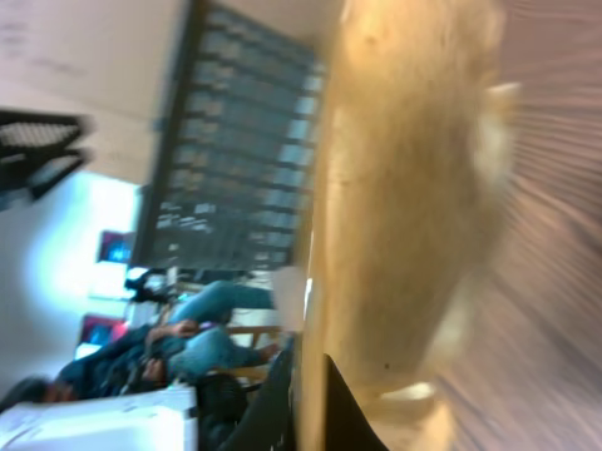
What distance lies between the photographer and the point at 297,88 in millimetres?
531

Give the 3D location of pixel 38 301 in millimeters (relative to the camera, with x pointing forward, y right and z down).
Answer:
(3511, -2247, 650)

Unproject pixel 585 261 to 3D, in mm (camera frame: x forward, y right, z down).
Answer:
(257, 184, 23)

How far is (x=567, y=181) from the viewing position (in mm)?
279

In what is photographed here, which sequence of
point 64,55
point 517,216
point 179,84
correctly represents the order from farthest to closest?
point 64,55 → point 179,84 → point 517,216

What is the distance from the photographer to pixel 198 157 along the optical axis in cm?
54.1

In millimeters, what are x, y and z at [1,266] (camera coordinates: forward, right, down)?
(3427, -2497, 341)

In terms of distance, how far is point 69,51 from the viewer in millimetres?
770

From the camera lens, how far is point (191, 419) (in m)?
0.419

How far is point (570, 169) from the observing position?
0.279m

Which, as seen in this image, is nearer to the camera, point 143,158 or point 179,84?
point 179,84

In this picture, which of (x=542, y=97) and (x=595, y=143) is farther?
(x=542, y=97)

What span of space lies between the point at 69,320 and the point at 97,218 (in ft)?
3.113

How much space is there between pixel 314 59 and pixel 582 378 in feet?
1.495

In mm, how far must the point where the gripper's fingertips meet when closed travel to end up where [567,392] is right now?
237

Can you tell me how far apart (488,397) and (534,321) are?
2.75 inches

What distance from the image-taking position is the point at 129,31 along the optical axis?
2.571ft

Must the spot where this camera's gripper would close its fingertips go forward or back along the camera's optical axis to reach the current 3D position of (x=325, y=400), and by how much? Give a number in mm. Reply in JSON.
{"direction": "back", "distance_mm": 26}

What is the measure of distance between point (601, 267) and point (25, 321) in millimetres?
4241

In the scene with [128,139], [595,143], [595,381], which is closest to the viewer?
[595,381]

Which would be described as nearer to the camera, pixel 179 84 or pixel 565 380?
pixel 565 380

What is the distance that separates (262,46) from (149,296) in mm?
2433

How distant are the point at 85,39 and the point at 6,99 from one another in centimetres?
18.9

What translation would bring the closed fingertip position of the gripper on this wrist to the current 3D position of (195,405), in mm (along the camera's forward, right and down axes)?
(339, -114, 157)

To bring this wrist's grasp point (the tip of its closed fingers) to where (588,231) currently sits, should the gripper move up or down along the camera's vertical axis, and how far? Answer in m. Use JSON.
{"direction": "up", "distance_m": 0.031}

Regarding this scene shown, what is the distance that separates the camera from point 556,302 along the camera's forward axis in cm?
26.9

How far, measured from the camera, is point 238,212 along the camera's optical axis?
1.989 feet
